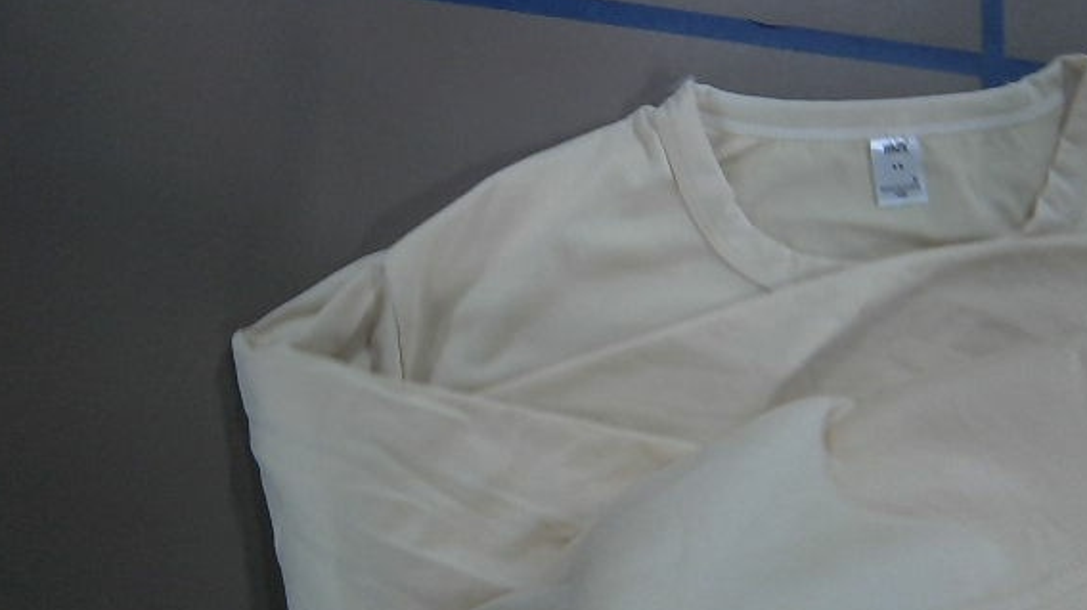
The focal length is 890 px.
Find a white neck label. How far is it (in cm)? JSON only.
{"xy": [898, 167], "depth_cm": 34.5}
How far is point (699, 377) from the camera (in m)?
0.322
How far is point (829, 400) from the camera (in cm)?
31.5
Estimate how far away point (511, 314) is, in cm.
31.9
